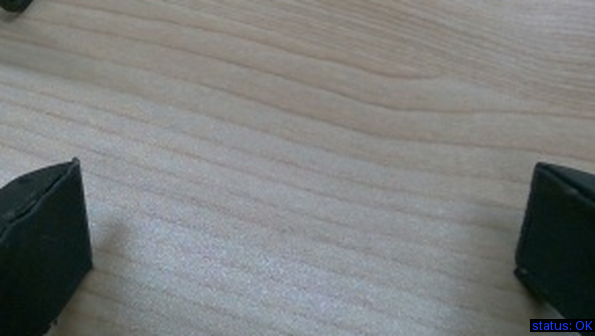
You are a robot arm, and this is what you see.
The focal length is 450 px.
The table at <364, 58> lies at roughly 4.7 inches from the camera.
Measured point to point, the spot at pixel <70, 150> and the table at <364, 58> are 3.1 inches apart.
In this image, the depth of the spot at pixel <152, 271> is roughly 3.7 inches.
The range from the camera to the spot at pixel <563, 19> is 5.1 inches.
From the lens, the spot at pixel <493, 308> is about 3.8 inches away.
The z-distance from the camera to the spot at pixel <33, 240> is 2.5 inches.
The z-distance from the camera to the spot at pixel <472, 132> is 4.4 inches.
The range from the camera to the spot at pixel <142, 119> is 4.3 inches.
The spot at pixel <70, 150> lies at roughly 4.1 inches from the camera.
